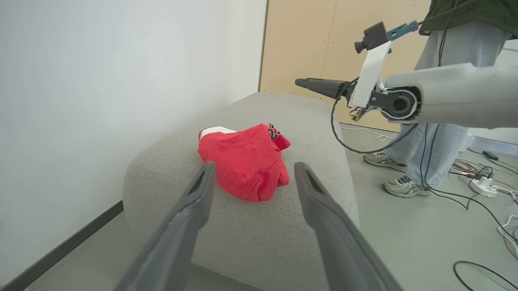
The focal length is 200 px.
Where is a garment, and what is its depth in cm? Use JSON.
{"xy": [243, 161], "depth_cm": 34.7}
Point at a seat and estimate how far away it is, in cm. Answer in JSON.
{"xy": [251, 242], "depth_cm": 38.1}
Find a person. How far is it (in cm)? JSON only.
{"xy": [428, 153], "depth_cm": 94.4}
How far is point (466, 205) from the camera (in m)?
0.97
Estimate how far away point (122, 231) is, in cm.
67.7
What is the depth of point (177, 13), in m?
0.77
